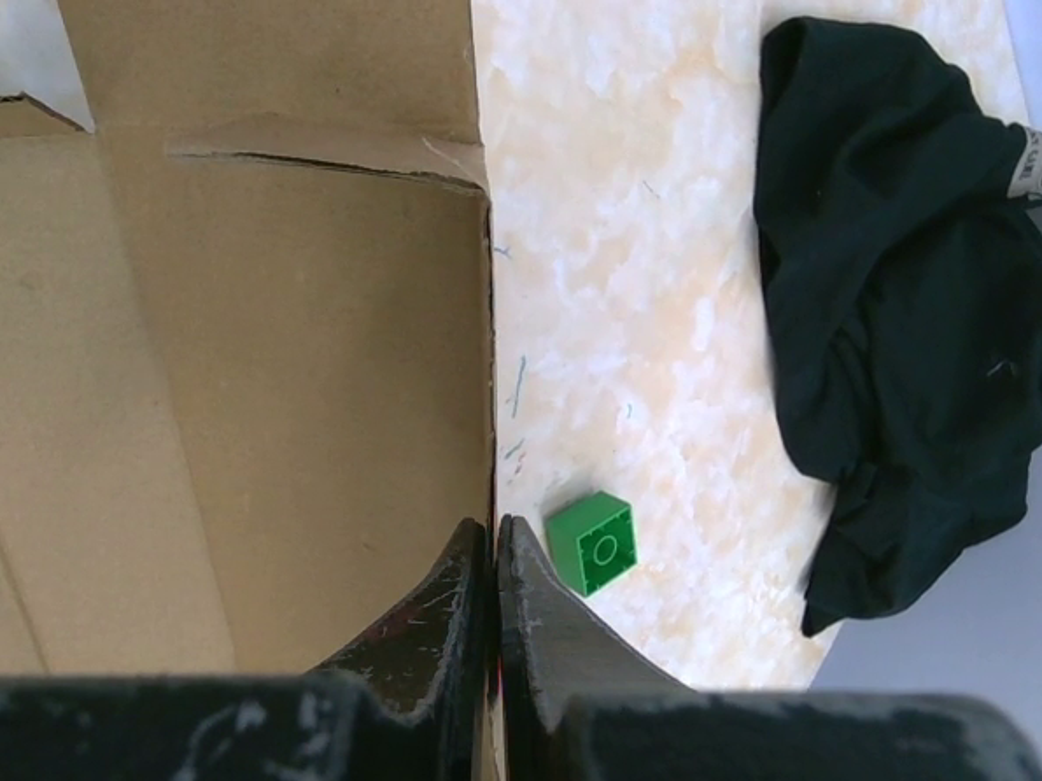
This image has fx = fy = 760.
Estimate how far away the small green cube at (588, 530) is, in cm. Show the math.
Actual size ≈ 3.7 cm
Endpoints: (572, 503), (616, 575)
Size in pixels = sqrt((616 - 572)^2 + (575 - 503)^2) = 84 px
Depth = focal length * actual size / size in pixels = 760 * 3.7 / 84 = 33.5 cm
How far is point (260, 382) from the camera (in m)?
0.190
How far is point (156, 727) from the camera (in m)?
0.032
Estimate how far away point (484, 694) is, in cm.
10.1
